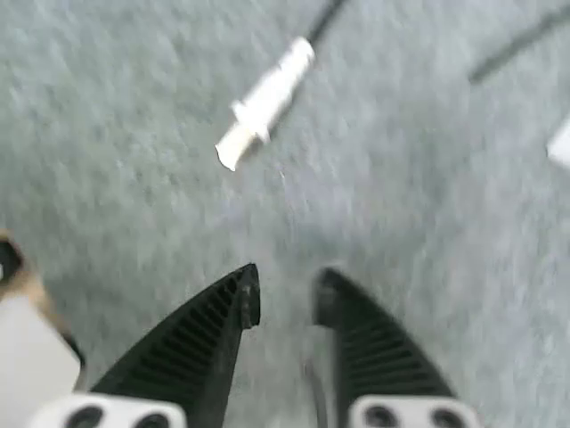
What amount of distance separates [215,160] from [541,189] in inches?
6.19

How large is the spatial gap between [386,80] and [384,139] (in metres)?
0.024

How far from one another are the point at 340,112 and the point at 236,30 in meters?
0.052

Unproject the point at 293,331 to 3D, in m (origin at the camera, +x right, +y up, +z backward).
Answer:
(0.000, -0.059, -0.202)

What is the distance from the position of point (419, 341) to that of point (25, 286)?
192 mm

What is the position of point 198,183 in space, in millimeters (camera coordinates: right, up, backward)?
(-40, 13, -168)

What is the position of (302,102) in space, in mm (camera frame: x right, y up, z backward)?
(4, 45, -164)

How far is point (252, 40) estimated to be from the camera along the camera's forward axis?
15.3 centimetres

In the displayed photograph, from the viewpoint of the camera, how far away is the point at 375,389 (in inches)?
3.23

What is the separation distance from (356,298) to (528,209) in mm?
135

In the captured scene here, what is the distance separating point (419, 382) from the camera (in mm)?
83

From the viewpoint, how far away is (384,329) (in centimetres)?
10.0

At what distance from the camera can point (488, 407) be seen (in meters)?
0.247

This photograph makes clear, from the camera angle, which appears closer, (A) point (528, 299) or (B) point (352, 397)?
(B) point (352, 397)

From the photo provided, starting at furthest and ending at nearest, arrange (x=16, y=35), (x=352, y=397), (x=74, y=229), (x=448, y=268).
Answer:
1. (x=448, y=268)
2. (x=74, y=229)
3. (x=16, y=35)
4. (x=352, y=397)

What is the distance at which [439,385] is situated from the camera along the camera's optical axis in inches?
3.26

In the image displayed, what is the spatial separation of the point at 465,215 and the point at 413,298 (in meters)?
0.050

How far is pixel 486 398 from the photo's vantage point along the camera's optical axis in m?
0.244

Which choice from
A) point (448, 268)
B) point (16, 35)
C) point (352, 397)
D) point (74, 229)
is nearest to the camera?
point (352, 397)

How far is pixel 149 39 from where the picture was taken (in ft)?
0.482

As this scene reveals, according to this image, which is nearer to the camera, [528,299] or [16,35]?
[16,35]

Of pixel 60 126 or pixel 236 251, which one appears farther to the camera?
pixel 236 251

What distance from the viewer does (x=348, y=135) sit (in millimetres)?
172
